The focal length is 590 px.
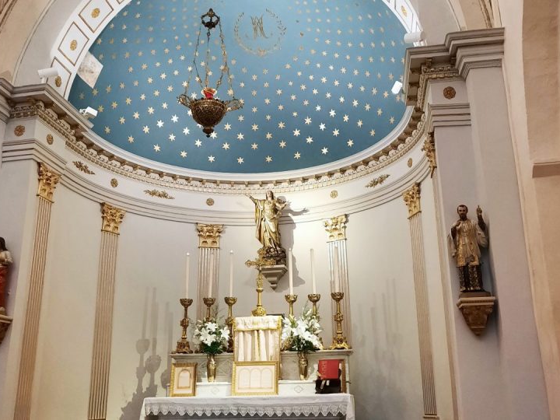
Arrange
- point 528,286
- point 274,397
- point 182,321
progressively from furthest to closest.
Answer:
point 182,321, point 274,397, point 528,286

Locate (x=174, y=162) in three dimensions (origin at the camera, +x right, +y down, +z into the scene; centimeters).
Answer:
(-203, -91, 1134)

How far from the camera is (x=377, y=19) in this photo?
386 inches

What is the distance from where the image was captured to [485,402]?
5.96m

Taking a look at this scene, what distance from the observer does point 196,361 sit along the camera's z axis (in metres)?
8.68

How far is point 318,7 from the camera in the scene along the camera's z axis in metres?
10.3

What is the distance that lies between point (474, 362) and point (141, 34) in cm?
774

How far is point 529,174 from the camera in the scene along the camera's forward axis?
19.6 ft

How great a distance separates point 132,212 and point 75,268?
67.8 inches

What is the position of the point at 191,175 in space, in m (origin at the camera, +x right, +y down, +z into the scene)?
(-1.70, -0.67, 11.34)

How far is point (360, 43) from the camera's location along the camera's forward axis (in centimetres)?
1035

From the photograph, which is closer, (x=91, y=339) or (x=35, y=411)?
(x=35, y=411)

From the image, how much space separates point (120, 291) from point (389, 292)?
4532mm

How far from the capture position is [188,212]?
11.2 meters

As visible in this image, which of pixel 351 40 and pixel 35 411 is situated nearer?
pixel 35 411

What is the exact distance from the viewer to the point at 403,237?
9.72 metres

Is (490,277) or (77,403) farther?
(77,403)

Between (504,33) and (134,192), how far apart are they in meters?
6.75

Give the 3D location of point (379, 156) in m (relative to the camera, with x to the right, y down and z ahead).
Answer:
(1.75, -0.94, 10.33)

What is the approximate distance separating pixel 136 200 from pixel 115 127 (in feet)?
4.41

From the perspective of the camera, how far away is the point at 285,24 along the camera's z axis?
34.8 ft

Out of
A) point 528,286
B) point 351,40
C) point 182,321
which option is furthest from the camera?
point 351,40

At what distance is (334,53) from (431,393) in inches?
238
